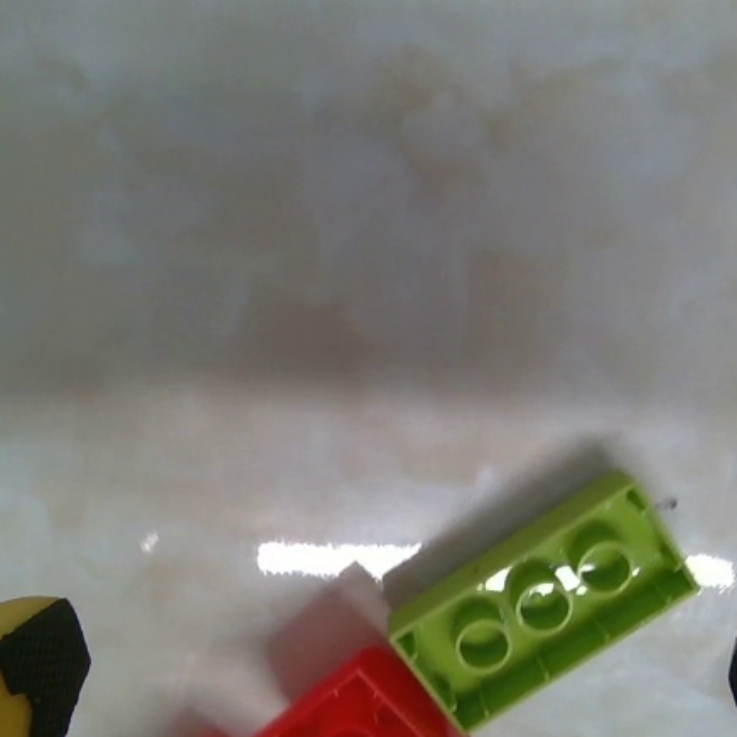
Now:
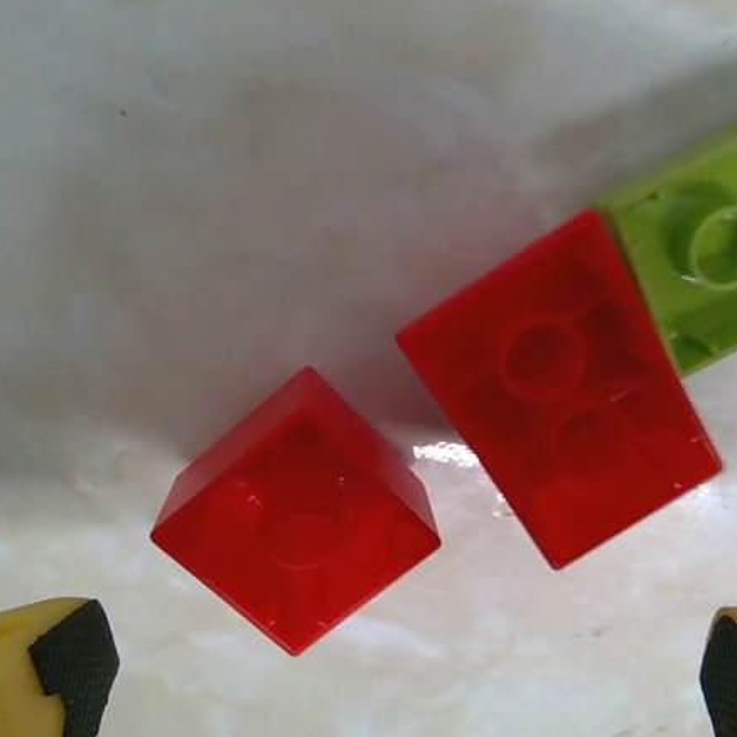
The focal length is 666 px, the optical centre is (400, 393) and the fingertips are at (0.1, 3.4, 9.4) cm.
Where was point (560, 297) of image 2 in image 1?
[356, 711]
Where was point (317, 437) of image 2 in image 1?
out of view
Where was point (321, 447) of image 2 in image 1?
out of view
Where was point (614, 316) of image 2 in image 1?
[395, 719]
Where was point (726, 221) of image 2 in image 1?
[481, 626]
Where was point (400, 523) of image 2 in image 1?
out of view
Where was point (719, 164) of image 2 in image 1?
[467, 591]
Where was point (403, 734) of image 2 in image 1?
out of view
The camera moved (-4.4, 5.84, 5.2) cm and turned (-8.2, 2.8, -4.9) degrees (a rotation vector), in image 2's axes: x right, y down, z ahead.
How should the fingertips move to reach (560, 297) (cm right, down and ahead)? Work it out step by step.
Match in image 1: (356, 711)
Lens distortion: small
Without the rotation = (356, 711) rotated by (8.2, -2.8, 4.9) degrees = (305, 596)
Parallax in y = 596 - 297 = 299 px
Pixels from centre = 596 - 393 = 203 px
Depth = (focal length · move down - pixels from centre · move ahead) / parallax = (666 · 5.84 - 203 · 5.2) / 299 = (3889.44 - 1055.6) / 299 = 2833.84 / 299 = 9.5 cm
Right of the camera = (x - centre x) · depth / focal length = (560 - 400) · 9.5 / 666 = 2.3 cm
Down from the camera = (y - centre y) · depth / focal length = (297 - 393) · 9.5 / 666 = -1.4 cm
From the fingertips = (right, down, depth) - fingertips = (2.3, -1.4, 9.5) - (0.1, 3.4, 9.4) = (2.2, -4.8, 0.1) cm
Is that point where the fingertips would close? no
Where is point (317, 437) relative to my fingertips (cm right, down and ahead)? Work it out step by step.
Match in image 1: out of view, so can't triangulate
Depth ≈ 9.6 cm
Right of the camera = (x - centre x) · depth / focal length = (317 - 400) · 9.6 / 666 = -1.2 cm
Down from the camera = (y - centre y) · depth / focal length = (437 - 393) · 9.6 / 666 = 0.6 cm
From the fingertips = (right, down, depth) - fingertips = (-1.2, 0.6, 9.6) - (0.1, 3.4, 9.4) = (-1.3, -2.8, 0.2) cm
Is that point where the fingertips would close? no
